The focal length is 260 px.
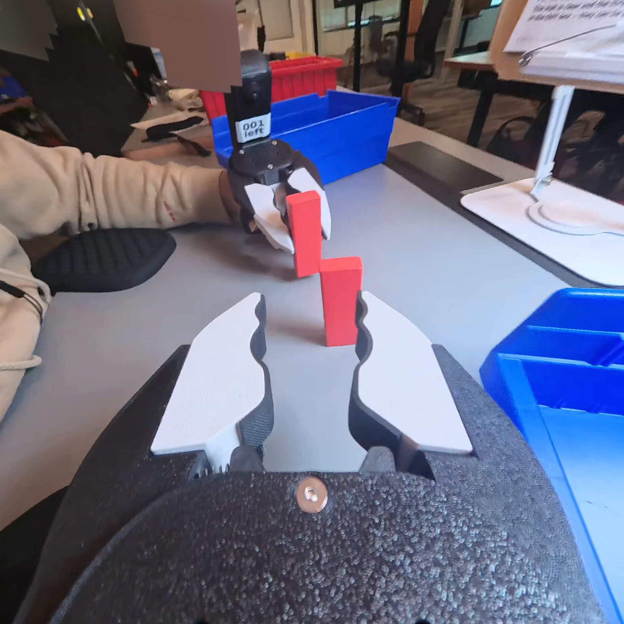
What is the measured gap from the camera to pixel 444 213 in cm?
38.6

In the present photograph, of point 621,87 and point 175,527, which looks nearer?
point 175,527

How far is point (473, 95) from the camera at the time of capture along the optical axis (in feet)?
12.643

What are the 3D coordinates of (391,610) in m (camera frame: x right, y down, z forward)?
(0.011, 0.043, 0.037)

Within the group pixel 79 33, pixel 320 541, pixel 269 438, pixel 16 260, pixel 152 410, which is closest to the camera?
pixel 320 541

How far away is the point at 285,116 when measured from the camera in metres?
0.555

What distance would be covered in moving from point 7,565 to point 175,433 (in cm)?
19.0

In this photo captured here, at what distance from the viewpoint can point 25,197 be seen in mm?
330

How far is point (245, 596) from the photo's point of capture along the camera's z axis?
0.038 m

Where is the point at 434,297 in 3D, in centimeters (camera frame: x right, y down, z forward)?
(12.9, -1.5, 27.6)

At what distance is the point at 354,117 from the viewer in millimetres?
427

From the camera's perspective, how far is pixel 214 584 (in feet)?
0.130

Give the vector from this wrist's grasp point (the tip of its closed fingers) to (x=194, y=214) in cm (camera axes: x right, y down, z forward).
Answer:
(-18.0, -14.2, 25.8)

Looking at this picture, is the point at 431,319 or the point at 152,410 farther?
the point at 431,319

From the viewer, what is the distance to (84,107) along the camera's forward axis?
0.933 meters

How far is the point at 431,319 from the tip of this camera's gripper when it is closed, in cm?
16.4

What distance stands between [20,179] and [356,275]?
1.431 feet

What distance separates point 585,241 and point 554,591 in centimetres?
40.9

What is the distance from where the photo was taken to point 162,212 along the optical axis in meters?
0.394

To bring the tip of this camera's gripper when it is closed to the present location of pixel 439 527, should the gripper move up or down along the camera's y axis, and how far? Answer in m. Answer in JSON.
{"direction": "down", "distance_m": 0.046}

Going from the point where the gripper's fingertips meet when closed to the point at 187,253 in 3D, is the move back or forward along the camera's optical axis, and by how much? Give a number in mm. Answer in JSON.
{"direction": "forward", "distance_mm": 232}

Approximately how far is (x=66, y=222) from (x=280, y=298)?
34.9 cm

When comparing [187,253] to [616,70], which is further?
[187,253]

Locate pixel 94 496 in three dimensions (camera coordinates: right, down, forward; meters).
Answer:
(-0.044, 0.037, 0.053)

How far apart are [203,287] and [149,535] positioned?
0.304 m

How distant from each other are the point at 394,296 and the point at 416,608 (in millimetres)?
264

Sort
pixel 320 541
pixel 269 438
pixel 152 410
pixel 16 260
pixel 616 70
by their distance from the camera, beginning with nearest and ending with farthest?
1. pixel 320 541
2. pixel 152 410
3. pixel 269 438
4. pixel 616 70
5. pixel 16 260
